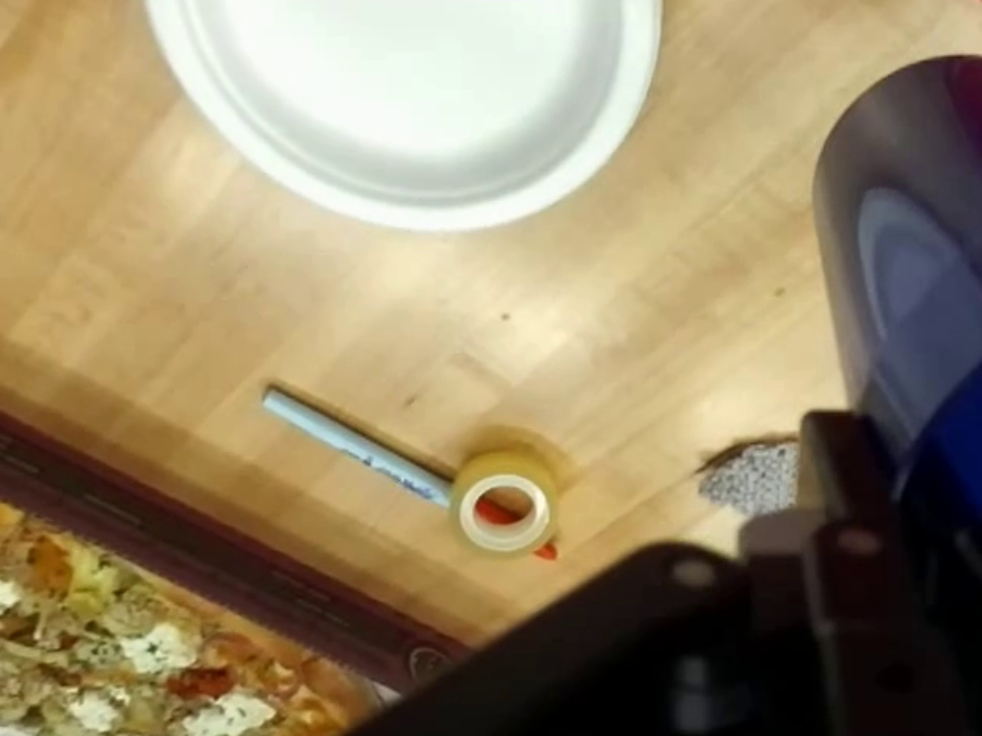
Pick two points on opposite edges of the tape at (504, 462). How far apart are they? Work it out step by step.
Actual size ≈ 4.4 cm
Opposite edges: (502, 452), (502, 553)
Size in the image = 553 − 452 = 101 px
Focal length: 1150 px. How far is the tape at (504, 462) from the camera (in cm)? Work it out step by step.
Distance from the camera = focal length × actual size ÷ size in the image = 1150 × 4.4 ÷ 101 = 50.1 cm
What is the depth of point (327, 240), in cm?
41.6
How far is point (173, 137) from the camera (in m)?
0.392
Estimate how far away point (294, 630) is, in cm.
49.6
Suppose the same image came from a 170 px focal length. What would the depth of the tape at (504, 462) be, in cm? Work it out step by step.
Distance from the camera = focal length × actual size ÷ size in the image = 170 × 4.4 ÷ 101 = 7.4 cm
